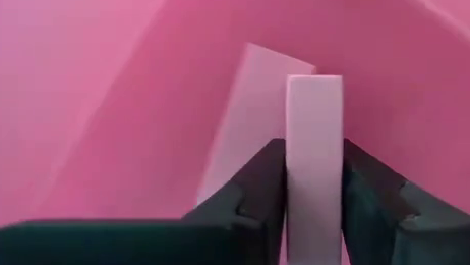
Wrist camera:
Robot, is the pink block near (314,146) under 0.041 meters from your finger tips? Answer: Yes.
